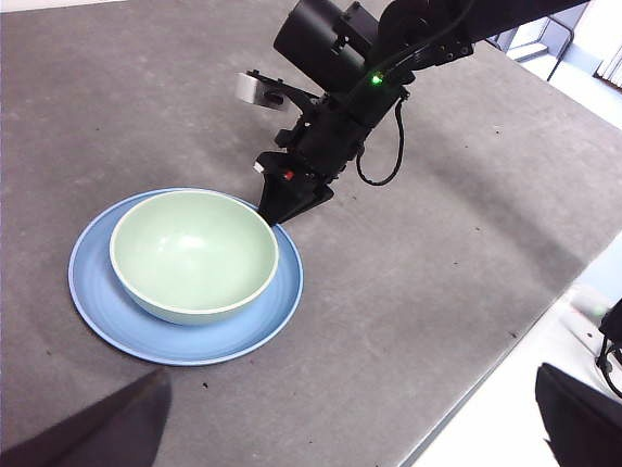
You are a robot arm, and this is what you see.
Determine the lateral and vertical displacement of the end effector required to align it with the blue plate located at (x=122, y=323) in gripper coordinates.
Left 20.0 cm; down 12.6 cm.
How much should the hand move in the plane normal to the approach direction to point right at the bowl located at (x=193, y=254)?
Left 16.2 cm; down 9.5 cm.
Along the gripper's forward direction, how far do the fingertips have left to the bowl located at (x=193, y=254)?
35.8 cm.
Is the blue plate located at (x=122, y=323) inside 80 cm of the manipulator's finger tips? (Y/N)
Y.
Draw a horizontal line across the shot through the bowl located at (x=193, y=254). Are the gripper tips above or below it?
Below.
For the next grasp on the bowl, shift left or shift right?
Left.
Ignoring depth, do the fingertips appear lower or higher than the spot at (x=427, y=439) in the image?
Higher.
